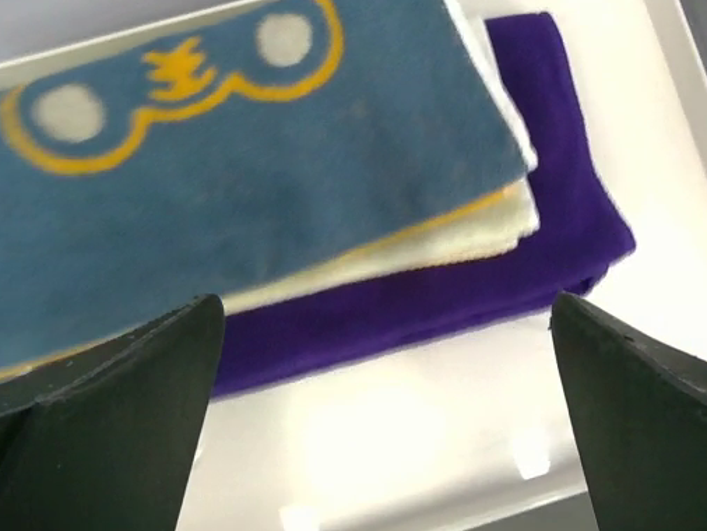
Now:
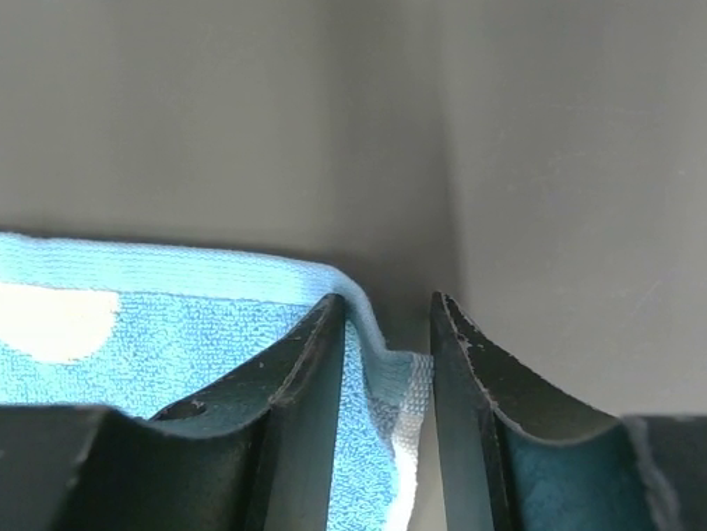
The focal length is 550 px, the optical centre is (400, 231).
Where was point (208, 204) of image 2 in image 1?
out of view
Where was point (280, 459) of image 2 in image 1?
on the gripper
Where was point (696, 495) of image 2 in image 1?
on the gripper
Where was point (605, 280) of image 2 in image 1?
out of view
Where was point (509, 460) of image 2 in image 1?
on the gripper
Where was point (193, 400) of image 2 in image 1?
on the gripper
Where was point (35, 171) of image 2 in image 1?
out of view
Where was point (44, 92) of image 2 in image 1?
out of view
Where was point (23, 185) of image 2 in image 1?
out of view
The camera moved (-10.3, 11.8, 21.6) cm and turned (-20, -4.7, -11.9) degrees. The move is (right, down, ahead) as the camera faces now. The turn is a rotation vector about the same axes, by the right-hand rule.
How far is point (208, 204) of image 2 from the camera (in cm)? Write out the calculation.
In image 1: out of view, so can't triangulate
Estimated depth ≈ 14.9 cm
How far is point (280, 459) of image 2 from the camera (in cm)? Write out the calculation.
In image 1: it moves with the camera, so can't triangulate
Estimated depth ≈ 6.3 cm
